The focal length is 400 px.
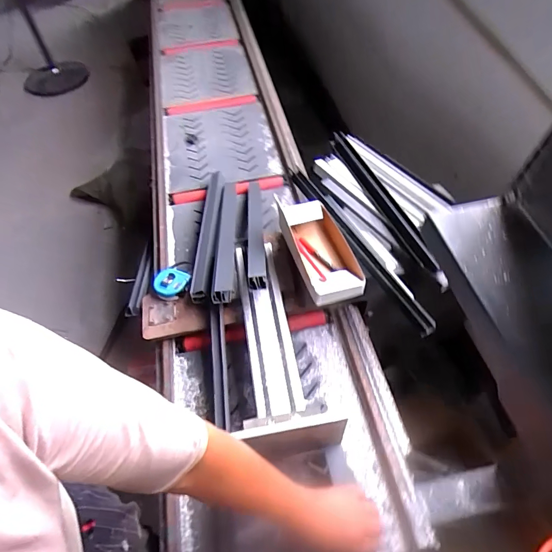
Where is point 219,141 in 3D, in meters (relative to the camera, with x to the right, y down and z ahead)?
(-0.181, -0.433, 1.295)

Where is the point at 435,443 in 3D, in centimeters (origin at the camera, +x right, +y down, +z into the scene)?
(45.7, 48.1, 115.8)

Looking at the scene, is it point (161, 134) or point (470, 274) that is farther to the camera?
point (161, 134)

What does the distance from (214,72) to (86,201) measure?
1.05m

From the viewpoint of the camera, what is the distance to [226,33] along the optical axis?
5.853 feet

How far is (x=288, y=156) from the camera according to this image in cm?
126.5

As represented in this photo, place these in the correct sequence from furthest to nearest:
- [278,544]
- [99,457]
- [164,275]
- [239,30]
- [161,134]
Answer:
[239,30] > [161,134] > [164,275] > [278,544] > [99,457]

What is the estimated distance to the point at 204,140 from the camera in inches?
51.25

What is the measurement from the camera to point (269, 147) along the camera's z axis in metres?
1.24

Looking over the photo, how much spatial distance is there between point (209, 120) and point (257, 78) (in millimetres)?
318

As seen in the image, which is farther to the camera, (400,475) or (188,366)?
(188,366)

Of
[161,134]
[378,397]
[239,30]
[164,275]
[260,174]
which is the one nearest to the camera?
[378,397]

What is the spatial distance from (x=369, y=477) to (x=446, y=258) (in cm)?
48.2

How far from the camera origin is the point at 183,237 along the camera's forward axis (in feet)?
3.37

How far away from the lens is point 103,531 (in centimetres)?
50.6

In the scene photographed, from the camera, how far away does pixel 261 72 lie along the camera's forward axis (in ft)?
5.05

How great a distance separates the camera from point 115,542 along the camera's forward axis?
52.3 centimetres

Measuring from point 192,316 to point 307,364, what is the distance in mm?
254

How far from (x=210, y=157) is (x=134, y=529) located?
96.8 cm

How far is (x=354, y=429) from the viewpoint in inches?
28.01

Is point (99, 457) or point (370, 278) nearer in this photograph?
point (99, 457)

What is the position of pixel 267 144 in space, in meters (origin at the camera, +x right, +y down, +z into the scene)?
(-0.026, -0.409, 1.253)

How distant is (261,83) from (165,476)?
4.691 ft
